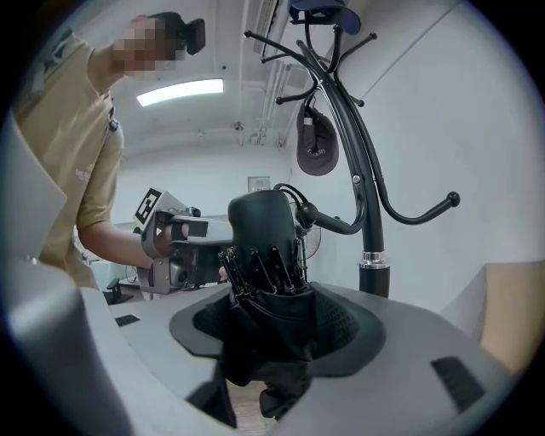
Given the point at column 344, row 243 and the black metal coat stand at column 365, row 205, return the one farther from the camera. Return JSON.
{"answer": "point at column 344, row 243"}
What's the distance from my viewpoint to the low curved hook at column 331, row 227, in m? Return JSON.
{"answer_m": 0.127}
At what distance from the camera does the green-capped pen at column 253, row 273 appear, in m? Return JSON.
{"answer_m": null}
